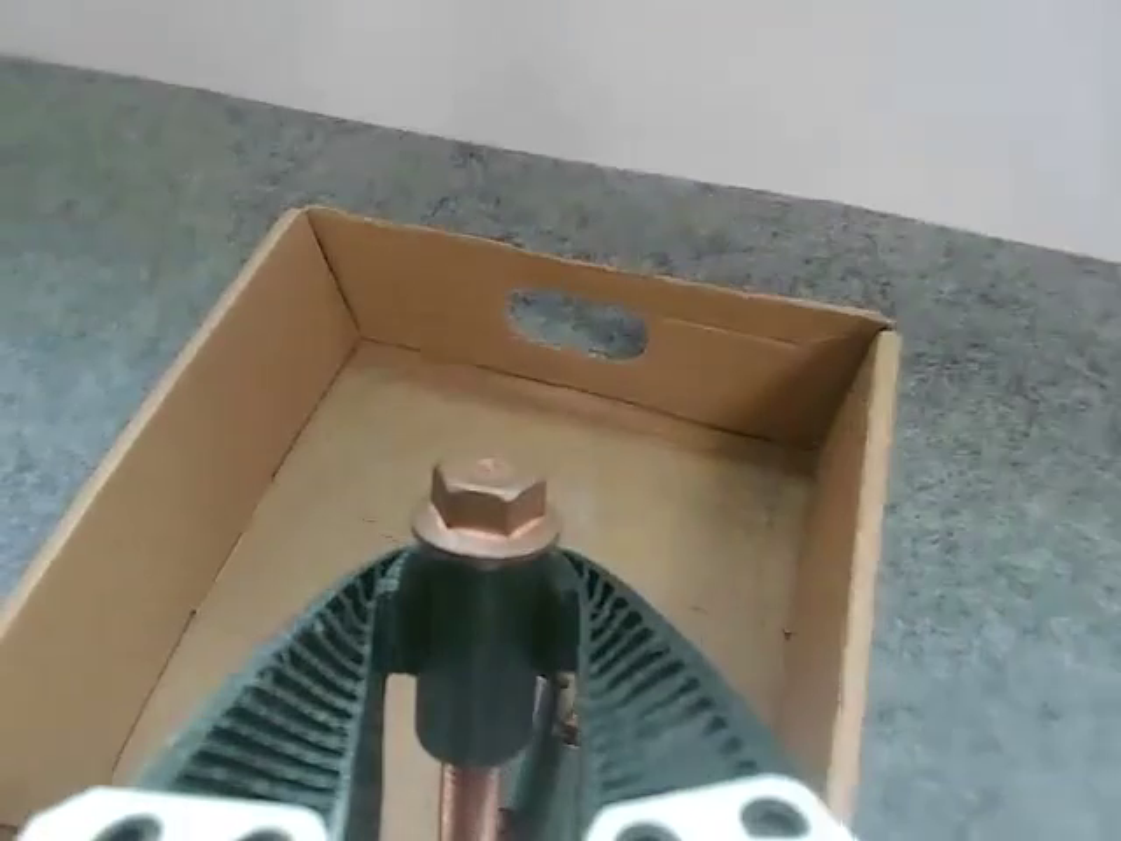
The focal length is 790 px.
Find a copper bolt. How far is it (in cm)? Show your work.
Location: (487, 512)
Edges: (431, 488), (556, 538)
Span in pixels = √((556 − 431)² + (538 − 488)²) = 135 px
Actual span ≈ 1.9 cm
Distance = focal length × actual span ÷ span in pixels = 790 × 1.9 ÷ 135 = 11.1 cm
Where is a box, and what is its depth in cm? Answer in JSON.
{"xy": [713, 463], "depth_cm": 27.1}
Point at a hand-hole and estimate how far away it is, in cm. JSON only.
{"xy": [547, 316], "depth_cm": 31.8}
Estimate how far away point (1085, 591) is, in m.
0.235
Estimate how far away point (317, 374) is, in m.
0.291
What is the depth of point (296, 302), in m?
0.271
